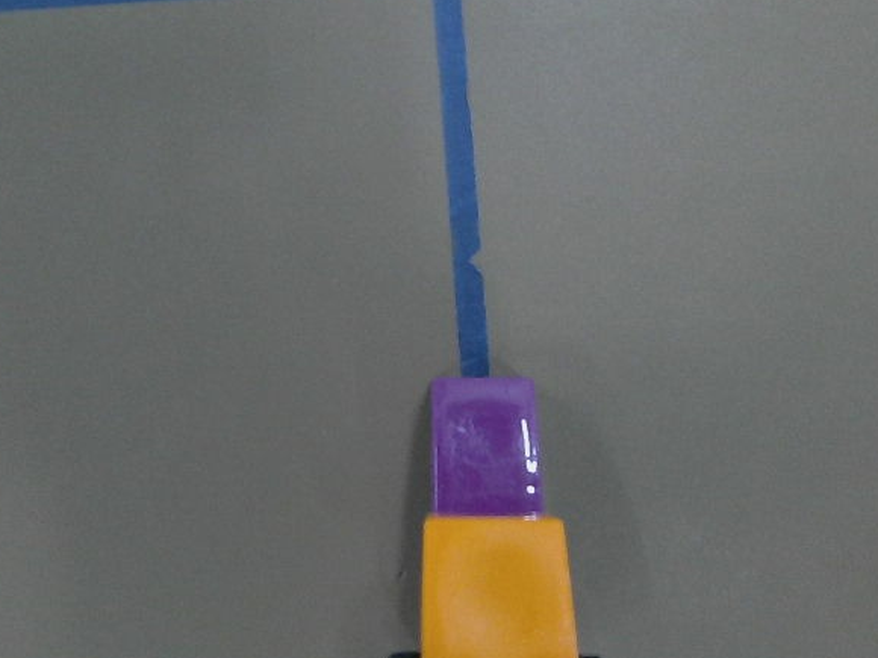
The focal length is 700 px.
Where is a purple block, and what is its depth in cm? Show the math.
Position in the image: (483, 416)
Opposite edges: (433, 446), (538, 446)
Size in pixels = 538 - 433 = 105 px
Physical size ≈ 3.0 cm
Depth = focal length * physical size / size in pixels = 700 * 3.0 / 105 = 20.0 cm
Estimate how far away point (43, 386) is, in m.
0.229
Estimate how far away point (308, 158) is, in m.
0.237
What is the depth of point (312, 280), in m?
0.234
